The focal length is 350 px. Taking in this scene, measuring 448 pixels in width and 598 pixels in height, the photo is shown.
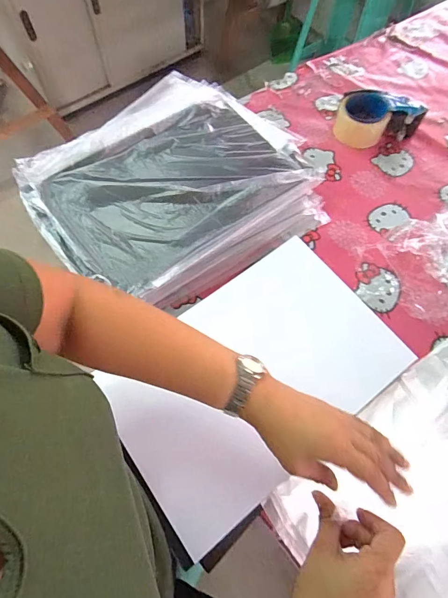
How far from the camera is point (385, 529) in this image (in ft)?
1.069

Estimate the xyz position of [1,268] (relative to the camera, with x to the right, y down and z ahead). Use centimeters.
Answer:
(-17.7, -2.4, 28.1)

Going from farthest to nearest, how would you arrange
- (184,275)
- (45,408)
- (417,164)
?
(417,164) > (184,275) > (45,408)

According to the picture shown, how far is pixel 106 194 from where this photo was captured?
55.7cm

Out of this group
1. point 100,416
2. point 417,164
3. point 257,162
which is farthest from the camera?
point 417,164

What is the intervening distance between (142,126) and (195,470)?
21.83 inches

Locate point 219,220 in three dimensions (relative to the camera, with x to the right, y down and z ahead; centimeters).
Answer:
(-0.7, -12.1, 54.4)

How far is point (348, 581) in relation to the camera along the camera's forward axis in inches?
11.91

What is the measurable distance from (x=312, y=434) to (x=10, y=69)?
1.519 meters

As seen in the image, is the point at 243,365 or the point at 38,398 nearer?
the point at 38,398

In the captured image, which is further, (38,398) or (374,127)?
(374,127)

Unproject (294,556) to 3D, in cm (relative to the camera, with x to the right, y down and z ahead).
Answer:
(8.1, 29.6, 40.5)

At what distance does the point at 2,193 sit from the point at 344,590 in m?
1.790

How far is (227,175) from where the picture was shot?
0.586m

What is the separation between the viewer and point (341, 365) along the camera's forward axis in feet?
1.641

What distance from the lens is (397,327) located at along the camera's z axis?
53.3 cm

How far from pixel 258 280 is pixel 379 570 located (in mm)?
361

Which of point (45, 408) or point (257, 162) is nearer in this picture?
point (45, 408)

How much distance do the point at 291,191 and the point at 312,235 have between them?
0.084m

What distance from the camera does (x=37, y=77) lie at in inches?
63.25

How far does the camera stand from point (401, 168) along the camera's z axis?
0.679m

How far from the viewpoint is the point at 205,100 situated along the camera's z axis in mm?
651

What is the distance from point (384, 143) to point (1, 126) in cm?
143.5
